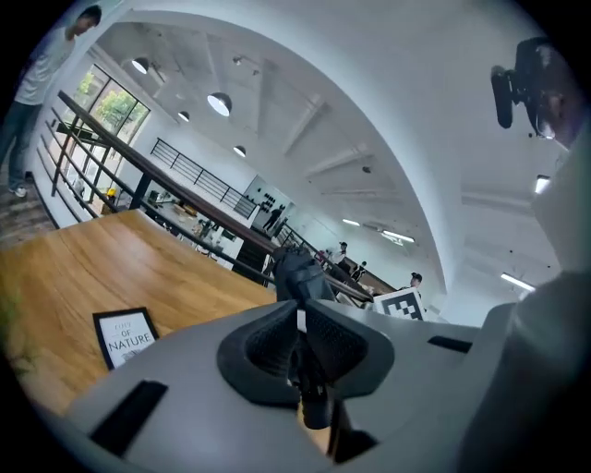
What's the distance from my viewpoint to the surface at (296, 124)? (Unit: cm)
336.0
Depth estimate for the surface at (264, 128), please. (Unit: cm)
435.5
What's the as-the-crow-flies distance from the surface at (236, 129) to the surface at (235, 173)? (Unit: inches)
75.2
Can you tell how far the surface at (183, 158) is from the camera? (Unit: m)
4.661
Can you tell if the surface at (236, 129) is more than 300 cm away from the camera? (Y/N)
Y
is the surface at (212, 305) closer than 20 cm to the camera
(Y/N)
N
